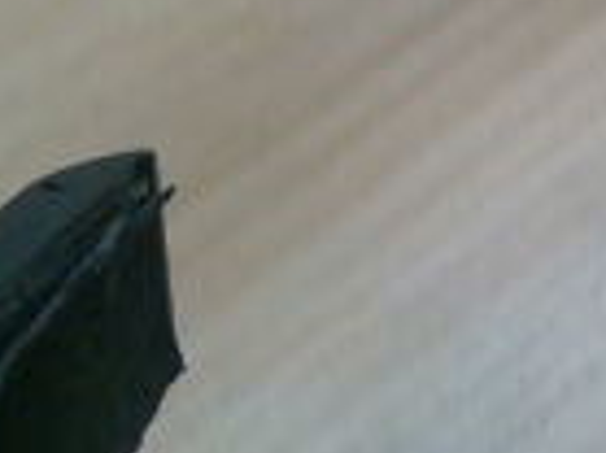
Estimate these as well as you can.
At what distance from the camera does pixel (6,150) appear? Approximately 7.9 inches.
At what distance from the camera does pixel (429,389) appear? Approximately 6.4 inches.
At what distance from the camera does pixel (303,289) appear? Approximately 6.9 inches.
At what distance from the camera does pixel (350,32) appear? Approximately 7.7 inches.
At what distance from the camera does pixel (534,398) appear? Approximately 6.2 inches.
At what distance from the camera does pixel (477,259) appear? Approximately 6.7 inches.
